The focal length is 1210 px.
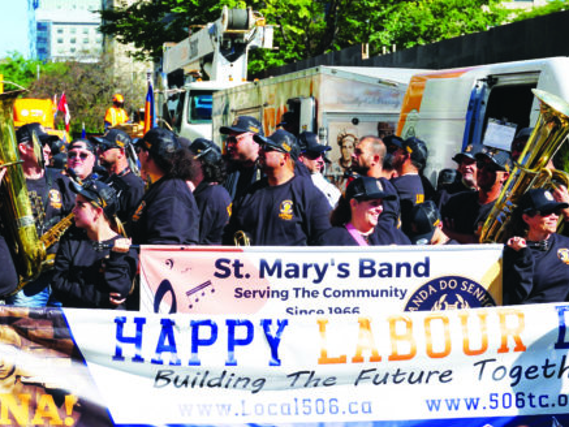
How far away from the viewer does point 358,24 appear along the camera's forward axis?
133 ft

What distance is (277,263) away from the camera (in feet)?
24.5

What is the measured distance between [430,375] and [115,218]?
2.11m

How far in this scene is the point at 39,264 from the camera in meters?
7.49

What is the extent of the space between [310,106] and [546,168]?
8.84m

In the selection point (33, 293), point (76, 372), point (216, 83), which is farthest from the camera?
point (216, 83)

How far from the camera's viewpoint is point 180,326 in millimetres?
6649

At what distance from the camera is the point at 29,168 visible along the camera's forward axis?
28.1 feet

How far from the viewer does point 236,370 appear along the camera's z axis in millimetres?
6646

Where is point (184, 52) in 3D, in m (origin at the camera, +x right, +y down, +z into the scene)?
(-2.52, -4.04, 30.33)

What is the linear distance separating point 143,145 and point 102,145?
2.36 m

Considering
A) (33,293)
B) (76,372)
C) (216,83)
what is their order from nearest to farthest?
1. (76,372)
2. (33,293)
3. (216,83)

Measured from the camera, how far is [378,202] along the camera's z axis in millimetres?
7555

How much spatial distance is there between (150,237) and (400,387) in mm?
1863

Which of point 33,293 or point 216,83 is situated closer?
point 33,293

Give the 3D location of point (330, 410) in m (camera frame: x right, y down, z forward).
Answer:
(0.25, 1.10, 6.70)

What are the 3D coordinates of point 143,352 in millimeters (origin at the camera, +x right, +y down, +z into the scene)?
(-771, 760, 6575)

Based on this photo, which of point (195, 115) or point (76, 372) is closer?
point (76, 372)

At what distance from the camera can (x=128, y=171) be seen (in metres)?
10.4

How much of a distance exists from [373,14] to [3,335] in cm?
3513

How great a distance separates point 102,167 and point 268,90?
291 inches

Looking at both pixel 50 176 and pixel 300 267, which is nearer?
pixel 300 267

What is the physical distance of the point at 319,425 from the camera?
21.9 ft
